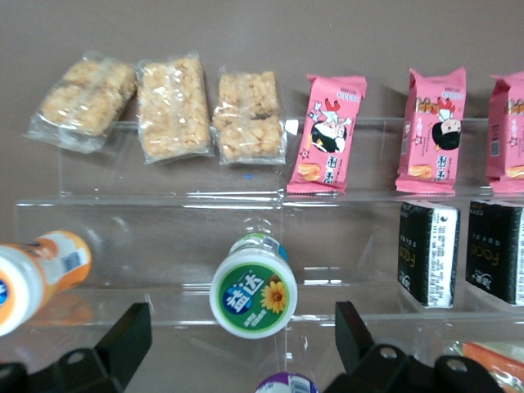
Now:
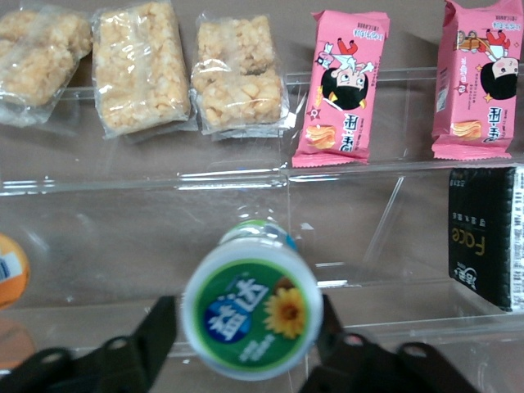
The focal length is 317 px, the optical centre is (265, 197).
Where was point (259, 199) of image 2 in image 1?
[260, 217]
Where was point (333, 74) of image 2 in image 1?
[320, 126]
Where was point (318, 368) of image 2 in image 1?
on the gripper
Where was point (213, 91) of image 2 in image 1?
[229, 132]
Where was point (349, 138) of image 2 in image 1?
[330, 174]
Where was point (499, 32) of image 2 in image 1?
[447, 100]
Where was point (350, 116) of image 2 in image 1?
[331, 157]
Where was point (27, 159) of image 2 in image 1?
[80, 173]
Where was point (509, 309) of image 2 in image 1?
[426, 305]
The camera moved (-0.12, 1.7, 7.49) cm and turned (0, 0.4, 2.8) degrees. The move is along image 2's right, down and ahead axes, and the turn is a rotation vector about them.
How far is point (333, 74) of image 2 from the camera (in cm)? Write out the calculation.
Same point in image 1: (320, 126)
Lens distortion: small
Corrected for the turn = (320, 126) rotated by (0, -0.4, -2.8) degrees = (314, 124)
Disparity in y = 124 - 74 = 50 px
Pixels from centre = 124 - 197 = -73 px
Depth = (focal length * move down - pixels from centre * move ahead) / disparity = (317 * 1.7 - (-73) * 7.49) / 50 = (538.9 - (-546.77)) / 50 = 1085.67 / 50 = 21.7 cm
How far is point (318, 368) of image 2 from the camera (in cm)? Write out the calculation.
Same point in image 1: it moves with the camera, so can't triangulate
Depth: about 8.2 cm
